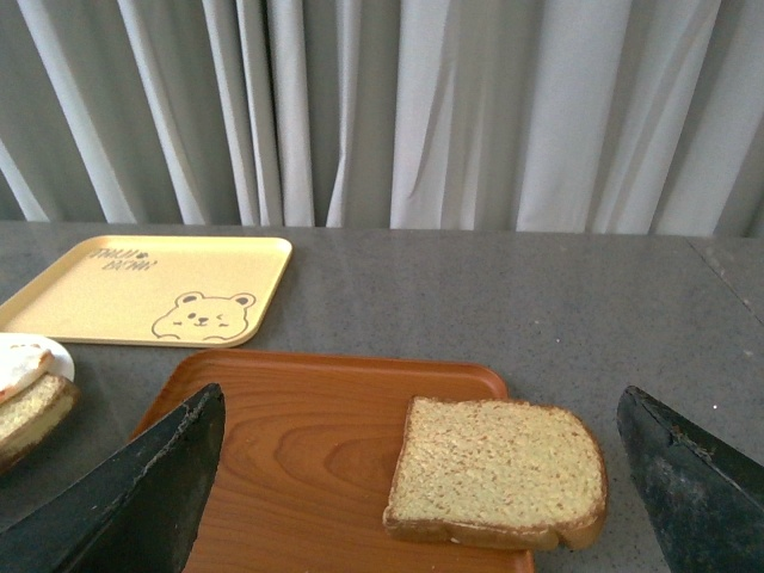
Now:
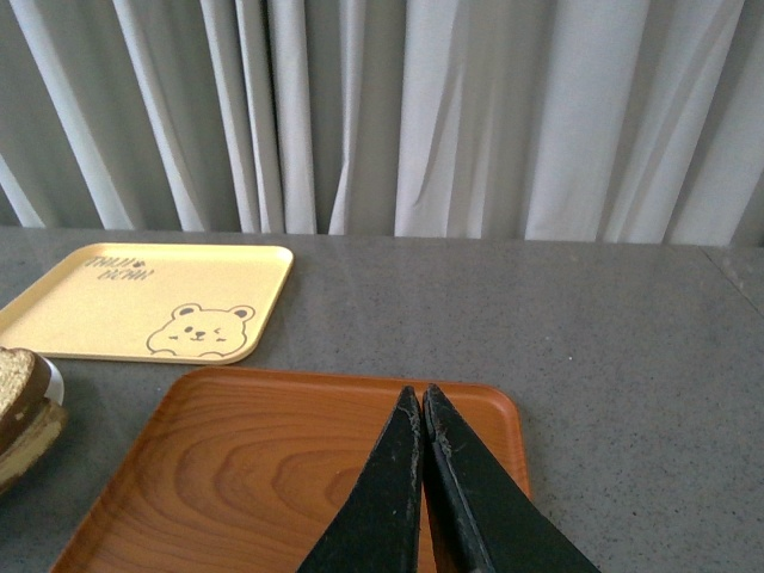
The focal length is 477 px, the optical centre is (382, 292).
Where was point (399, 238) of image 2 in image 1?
[394, 230]
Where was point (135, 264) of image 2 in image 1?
[138, 255]
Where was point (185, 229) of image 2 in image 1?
[186, 222]
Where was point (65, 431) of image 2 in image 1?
[76, 407]
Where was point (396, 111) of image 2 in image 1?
[391, 107]
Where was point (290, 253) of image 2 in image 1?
[289, 245]
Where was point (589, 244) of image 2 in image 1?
[577, 234]
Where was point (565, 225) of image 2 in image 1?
[554, 216]
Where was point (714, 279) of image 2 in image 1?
[697, 268]
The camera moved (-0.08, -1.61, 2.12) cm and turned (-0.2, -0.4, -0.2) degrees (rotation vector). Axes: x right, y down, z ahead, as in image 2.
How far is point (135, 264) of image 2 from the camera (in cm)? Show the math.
In image 1: (138, 255)
Lens distortion: small
Corrected for the turn = (138, 255) rotated by (0.2, 0.4, 0.2) degrees = (142, 253)
Disparity in y = 253 - 264 = -11 px
Pixels from centre = 253 - 292 = -39 px
Depth = (focal length * move down - pixels from centre * move ahead) / disparity = (477 * (-1.61) - (-39) * 2.12) / (-11) = (-767.97 - (-82.68)) / (-11) = -685.29 / (-11) = 62.3 cm
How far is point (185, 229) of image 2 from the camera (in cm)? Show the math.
In image 1: (186, 222)
Lens distortion: small
Corrected for the turn = (186, 222) rotated by (0.2, 0.4, 0.2) degrees = (190, 220)
Disparity in y = 220 - 229 = -9 px, too small to triangulate
Estimated depth ~ 71.8 cm
